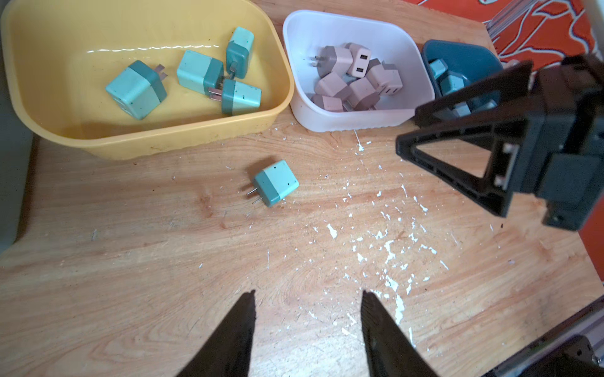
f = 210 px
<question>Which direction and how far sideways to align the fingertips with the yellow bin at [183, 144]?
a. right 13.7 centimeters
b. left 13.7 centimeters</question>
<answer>b</answer>
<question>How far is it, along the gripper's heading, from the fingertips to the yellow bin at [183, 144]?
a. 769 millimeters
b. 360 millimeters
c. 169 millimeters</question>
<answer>c</answer>
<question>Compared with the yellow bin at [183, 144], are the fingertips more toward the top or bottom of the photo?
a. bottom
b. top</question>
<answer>a</answer>
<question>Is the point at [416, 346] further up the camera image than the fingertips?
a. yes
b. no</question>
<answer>b</answer>
